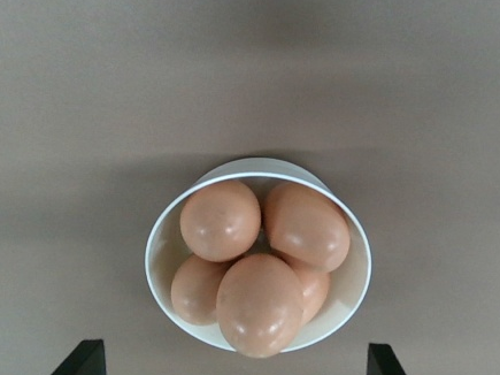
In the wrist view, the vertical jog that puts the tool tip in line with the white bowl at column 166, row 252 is 1.5 cm up.
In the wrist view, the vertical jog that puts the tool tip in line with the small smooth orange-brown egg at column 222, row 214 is 4.2 cm up.
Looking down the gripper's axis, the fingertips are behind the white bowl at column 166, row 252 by 8.8 cm.
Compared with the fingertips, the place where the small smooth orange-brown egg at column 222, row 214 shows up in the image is higher.
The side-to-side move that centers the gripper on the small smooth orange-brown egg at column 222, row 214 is 1.1 cm left.
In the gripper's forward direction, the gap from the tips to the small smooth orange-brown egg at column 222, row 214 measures 5.7 cm.
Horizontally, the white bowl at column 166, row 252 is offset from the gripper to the left.
